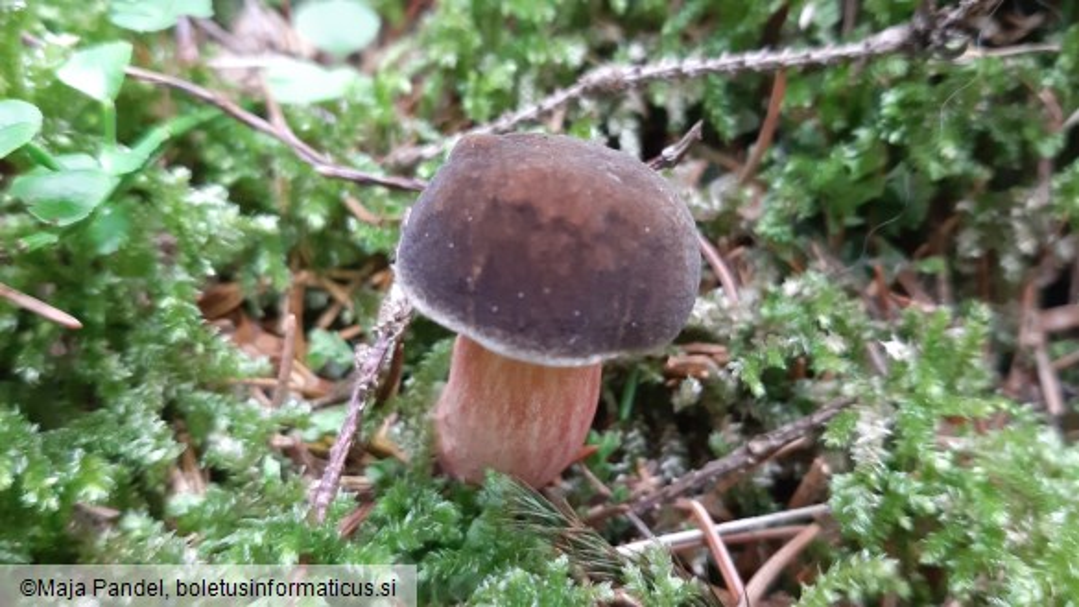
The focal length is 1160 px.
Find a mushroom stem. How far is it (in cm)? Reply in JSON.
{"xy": [511, 416], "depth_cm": 18.3}
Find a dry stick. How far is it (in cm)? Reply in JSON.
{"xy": [277, 133], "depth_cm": 22.0}
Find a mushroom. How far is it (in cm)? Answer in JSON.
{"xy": [541, 290], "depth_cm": 15.7}
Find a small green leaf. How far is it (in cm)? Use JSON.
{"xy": [63, 194], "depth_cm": 18.0}
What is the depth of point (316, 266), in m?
0.228
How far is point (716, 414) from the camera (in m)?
0.210
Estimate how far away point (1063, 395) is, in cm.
21.0
